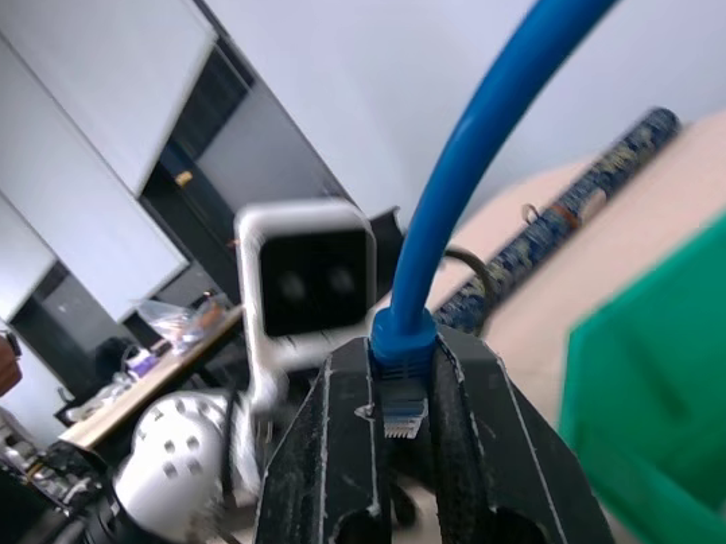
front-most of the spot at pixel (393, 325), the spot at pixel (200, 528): The spot at pixel (393, 325).
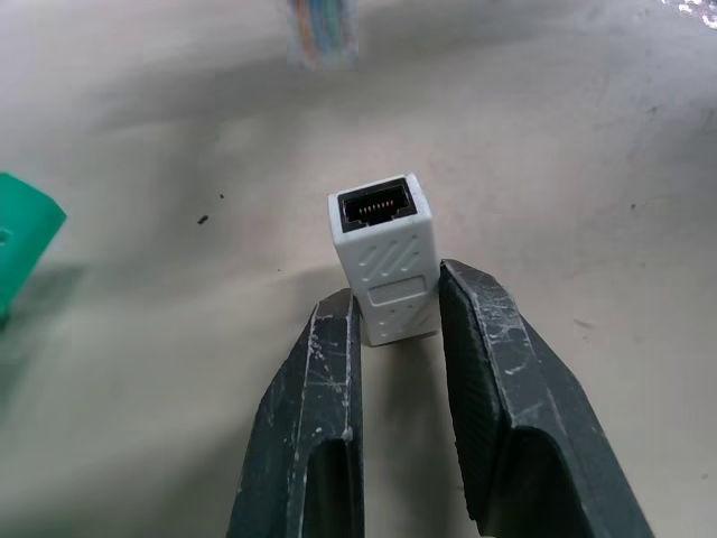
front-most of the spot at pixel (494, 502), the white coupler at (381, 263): The spot at pixel (494, 502).
